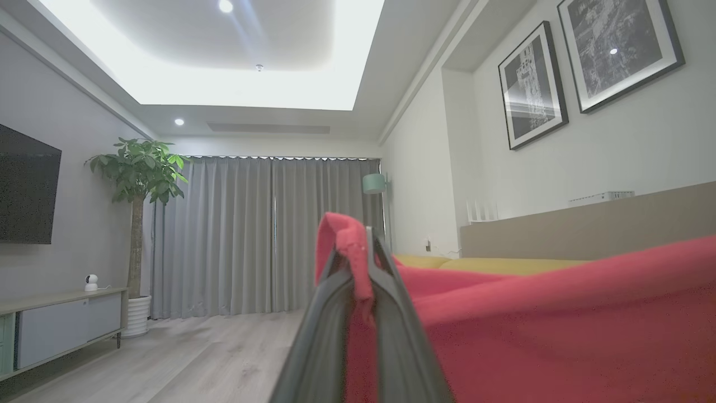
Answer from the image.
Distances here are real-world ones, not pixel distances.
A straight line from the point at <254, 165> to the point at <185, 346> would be 2.31 m long.
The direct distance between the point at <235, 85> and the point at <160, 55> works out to 0.69 m.
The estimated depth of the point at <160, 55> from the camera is 2.39 m.
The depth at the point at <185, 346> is 2.22 m.
